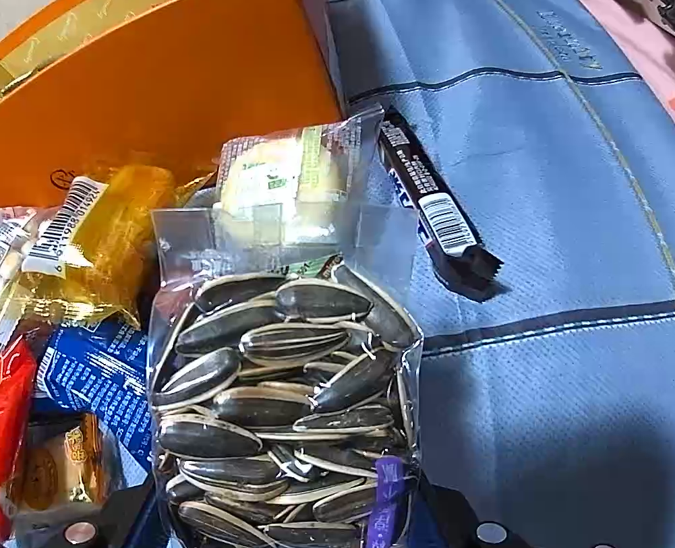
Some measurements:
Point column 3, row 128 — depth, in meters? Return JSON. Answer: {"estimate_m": 0.158}
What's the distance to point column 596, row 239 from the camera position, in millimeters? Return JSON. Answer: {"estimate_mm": 172}
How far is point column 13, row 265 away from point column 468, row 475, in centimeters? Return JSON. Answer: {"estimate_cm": 21.5}
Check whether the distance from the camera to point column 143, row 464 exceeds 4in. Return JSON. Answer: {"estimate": true}
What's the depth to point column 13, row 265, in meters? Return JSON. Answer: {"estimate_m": 0.147}
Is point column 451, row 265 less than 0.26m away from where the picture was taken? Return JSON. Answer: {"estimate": true}
